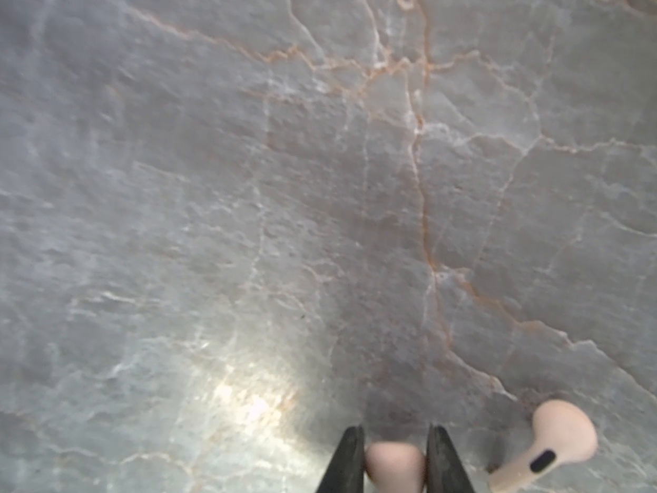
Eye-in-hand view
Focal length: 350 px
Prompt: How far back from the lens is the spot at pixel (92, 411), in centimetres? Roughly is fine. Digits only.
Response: 11

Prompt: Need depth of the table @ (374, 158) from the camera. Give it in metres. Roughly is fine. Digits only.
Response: 0.09

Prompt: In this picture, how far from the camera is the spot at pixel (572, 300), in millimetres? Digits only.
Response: 87

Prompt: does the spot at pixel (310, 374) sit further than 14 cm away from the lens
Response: no

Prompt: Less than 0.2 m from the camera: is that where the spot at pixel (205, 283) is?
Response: yes

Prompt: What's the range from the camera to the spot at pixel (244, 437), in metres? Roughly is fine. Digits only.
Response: 0.11

